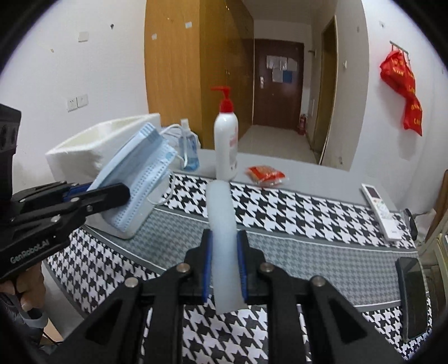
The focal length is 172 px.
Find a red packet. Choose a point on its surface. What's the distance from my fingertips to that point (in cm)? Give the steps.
Where the fingertips would meet: at (225, 238), depth ≈ 12.9 cm
Red packet: at (264, 174), depth ≈ 36.2 cm
Ahead = object depth − fingertip depth = 36.2 − 12.9 = 23.3 cm
Right of the fingertips ≈ 8.7 cm
Down from the fingertips ≈ -7.2 cm
Distance = √(ahead² + right² + down²) = √(23.3² + 8.7² + (-7.2)²) = 25.9 cm
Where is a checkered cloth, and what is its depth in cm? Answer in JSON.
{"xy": [294, 213], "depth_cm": 29.2}
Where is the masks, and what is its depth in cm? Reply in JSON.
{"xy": [140, 176], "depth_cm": 13.5}
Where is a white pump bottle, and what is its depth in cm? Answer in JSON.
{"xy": [225, 145], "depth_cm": 32.6}
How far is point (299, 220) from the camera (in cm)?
27.7
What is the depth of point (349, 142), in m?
1.098
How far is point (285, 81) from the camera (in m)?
2.883
